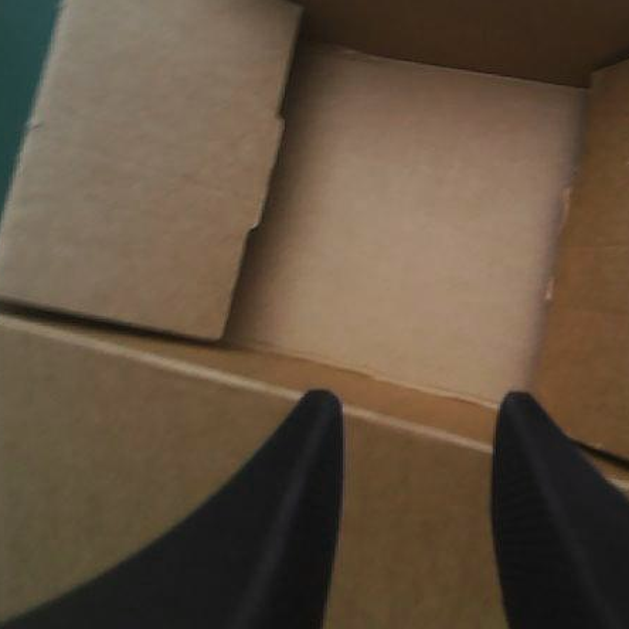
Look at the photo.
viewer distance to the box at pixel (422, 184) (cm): 37
